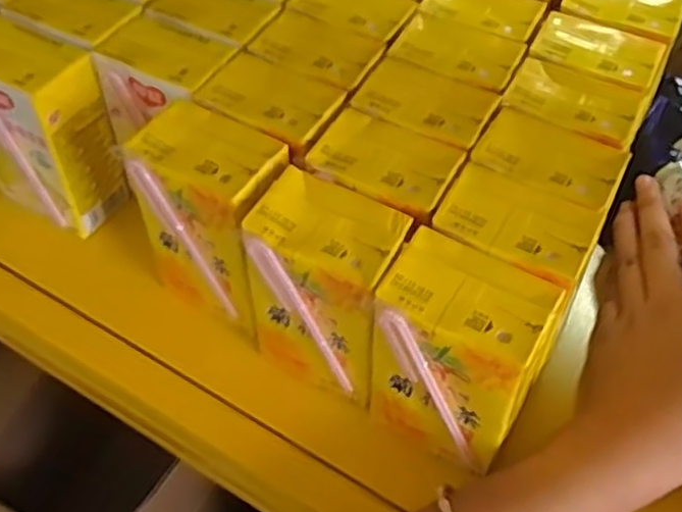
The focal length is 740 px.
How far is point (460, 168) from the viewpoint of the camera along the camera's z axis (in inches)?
12.93

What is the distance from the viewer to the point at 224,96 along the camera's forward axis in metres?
0.356

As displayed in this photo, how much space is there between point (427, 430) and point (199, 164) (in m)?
0.157

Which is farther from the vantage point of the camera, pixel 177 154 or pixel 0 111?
pixel 0 111

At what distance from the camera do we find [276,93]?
35.7 centimetres

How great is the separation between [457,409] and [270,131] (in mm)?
150

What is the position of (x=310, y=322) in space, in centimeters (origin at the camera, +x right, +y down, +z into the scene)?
(-1.4, 3.0, 33.3)

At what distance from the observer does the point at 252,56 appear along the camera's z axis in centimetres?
37.5

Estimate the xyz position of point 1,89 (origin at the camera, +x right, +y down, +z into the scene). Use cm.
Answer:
(-16.7, -8.3, 36.7)

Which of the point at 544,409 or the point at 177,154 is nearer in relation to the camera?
the point at 177,154

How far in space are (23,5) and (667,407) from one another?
1.239 ft

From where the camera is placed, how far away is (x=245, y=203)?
1.046 feet

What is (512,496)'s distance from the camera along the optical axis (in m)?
0.296

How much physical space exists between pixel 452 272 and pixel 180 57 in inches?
7.21

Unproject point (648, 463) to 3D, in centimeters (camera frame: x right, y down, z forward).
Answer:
(12.4, 8.3, 29.6)

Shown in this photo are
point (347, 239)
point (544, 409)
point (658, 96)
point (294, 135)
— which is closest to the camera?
point (347, 239)

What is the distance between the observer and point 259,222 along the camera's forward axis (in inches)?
12.13

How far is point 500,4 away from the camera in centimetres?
40.7

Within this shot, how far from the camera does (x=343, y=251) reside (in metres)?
0.303

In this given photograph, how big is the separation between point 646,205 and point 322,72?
19.2 centimetres

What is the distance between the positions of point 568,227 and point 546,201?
0.055ft

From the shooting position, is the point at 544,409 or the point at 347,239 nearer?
the point at 347,239

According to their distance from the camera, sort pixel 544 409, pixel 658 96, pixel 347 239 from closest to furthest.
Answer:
pixel 347 239 → pixel 544 409 → pixel 658 96
